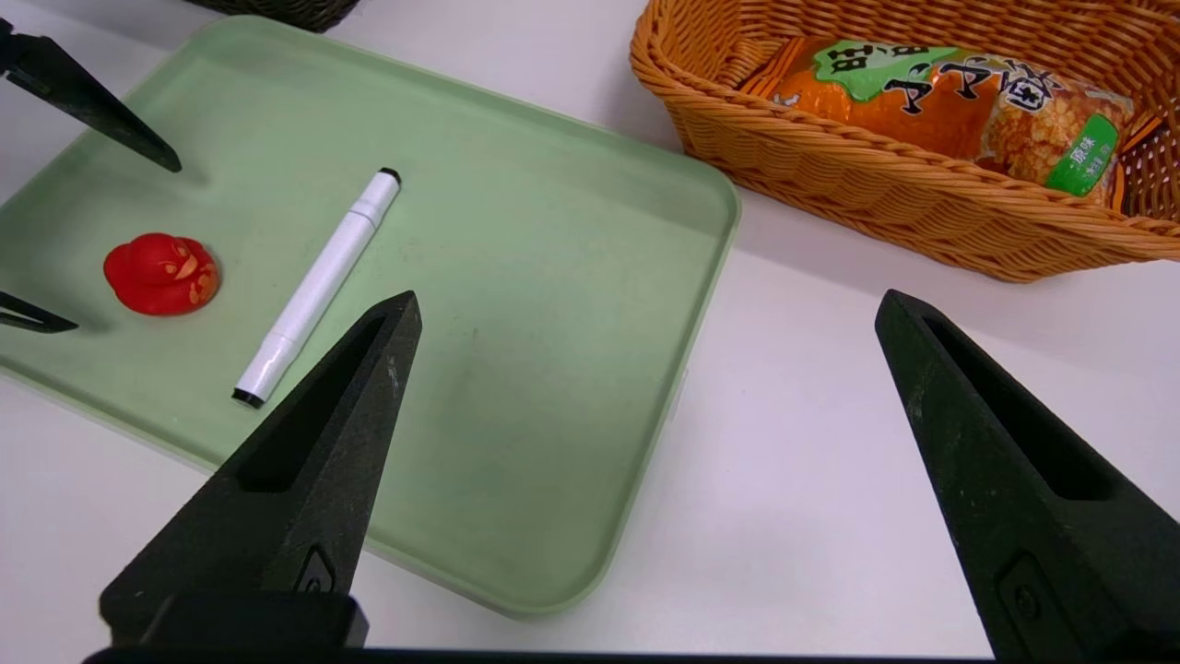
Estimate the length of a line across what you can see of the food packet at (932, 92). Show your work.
Real span: about 20.1 cm
Endpoints: (783, 46), (1118, 151)
Span in the image = sqrt((1118 - 783)^2 + (151 - 46)^2) = 351 px
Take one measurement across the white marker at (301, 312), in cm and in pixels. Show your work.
Real span: about 15.0 cm
Endpoints: (244, 402), (394, 170)
Span in the image = sqrt((394 - 244)^2 + (402 - 170)^2) = 276 px
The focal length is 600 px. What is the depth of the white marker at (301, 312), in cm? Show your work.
Depth = focal length * real span / span in the image = 600 * 15.0 / 276 = 32.6 cm
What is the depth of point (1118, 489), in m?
0.07
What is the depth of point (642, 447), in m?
0.29
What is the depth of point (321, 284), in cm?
31.2
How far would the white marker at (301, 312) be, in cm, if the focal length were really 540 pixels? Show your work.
Depth = focal length * real span / span in the image = 540 * 15.0 / 276 = 29.3 cm
